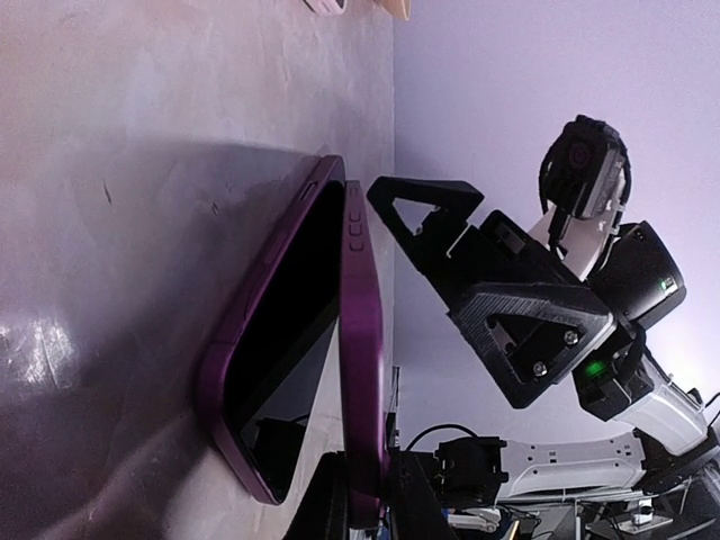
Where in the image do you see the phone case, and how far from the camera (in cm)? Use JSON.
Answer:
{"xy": [264, 338], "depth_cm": 10.3}

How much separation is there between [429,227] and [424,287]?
38.3 cm

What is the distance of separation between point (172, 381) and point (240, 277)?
0.131 ft

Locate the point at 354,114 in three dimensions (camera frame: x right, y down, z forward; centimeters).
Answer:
(-0.4, -10.6, 25.7)

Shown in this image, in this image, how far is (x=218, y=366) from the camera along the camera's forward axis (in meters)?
0.083

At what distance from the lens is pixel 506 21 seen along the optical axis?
501 millimetres

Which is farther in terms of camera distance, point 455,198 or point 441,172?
point 441,172

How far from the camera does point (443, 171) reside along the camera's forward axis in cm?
57.6

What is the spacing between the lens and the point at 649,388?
271 mm

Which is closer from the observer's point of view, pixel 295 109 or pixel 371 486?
pixel 371 486

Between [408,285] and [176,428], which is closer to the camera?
[176,428]

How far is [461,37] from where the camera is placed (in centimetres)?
52.1

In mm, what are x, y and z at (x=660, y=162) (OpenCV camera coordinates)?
(485, -175, 499)

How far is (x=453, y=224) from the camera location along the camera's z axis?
0.251 meters

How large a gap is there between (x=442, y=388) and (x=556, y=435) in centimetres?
24.9

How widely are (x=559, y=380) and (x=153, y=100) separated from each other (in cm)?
19.4

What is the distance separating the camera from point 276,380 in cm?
11.1

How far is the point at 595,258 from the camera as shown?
0.203 metres
